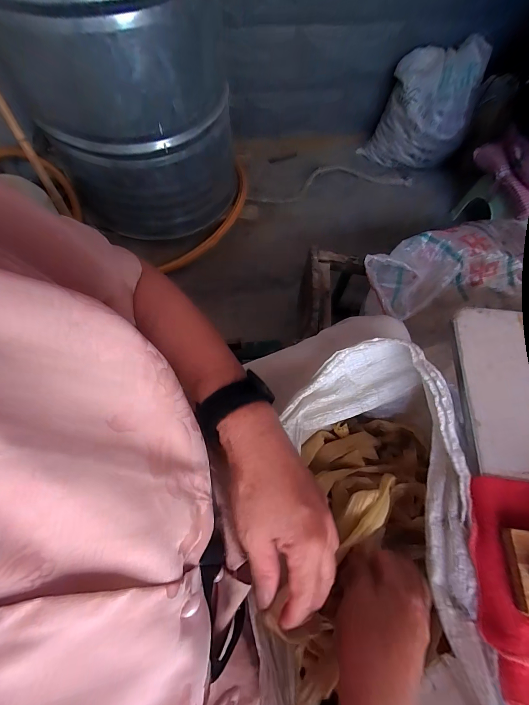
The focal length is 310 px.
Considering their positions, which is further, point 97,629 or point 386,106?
point 386,106

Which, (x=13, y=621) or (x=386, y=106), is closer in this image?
(x=13, y=621)

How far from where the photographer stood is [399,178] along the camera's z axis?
4.138 ft

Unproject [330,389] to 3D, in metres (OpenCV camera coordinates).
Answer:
(0.078, 0.043, 0.360)

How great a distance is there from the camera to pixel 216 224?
1.096 metres

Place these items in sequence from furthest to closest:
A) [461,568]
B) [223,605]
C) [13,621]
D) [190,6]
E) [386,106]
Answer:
[386,106] > [190,6] > [461,568] > [223,605] > [13,621]

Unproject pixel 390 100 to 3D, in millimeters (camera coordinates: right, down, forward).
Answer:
(508, -1016, 1240)

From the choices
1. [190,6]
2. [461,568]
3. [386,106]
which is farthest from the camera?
[386,106]

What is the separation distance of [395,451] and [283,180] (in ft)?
4.245

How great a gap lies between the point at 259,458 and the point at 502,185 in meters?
1.152

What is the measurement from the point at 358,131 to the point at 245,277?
943 millimetres

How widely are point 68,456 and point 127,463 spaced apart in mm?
29

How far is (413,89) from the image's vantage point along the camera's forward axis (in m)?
1.100

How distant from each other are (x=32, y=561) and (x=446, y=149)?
153.7 cm

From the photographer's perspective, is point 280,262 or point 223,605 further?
point 280,262

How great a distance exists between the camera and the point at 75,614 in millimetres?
124

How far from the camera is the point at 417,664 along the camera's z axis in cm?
21.5

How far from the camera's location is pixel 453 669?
0.264 m

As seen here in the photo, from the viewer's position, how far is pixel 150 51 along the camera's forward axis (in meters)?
0.638

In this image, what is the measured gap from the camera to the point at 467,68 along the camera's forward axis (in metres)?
1.059

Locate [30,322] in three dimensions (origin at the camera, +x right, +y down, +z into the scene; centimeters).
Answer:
(-10.0, -1.3, 13.2)

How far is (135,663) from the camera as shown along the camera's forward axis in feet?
0.441

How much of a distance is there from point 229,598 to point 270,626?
0.229 ft
